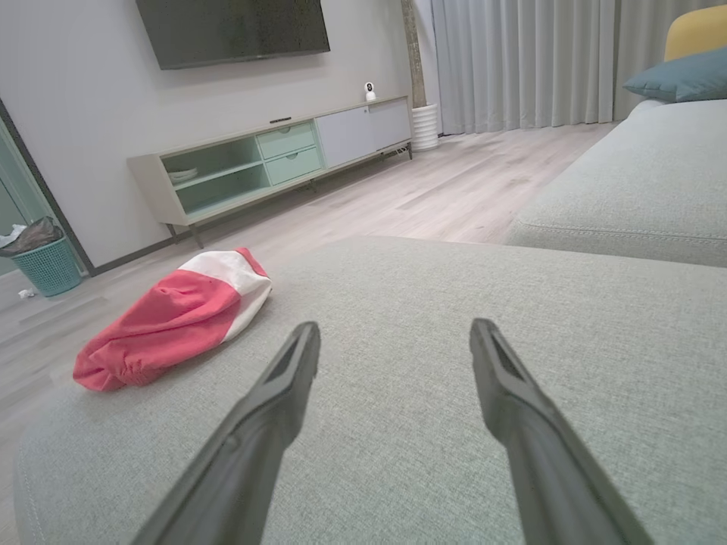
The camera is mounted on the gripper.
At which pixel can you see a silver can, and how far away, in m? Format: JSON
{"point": null, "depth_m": null}
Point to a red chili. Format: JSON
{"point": null}
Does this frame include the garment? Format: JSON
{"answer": true}
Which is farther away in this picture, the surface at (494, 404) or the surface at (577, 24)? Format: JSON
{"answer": "surface at (577, 24)"}
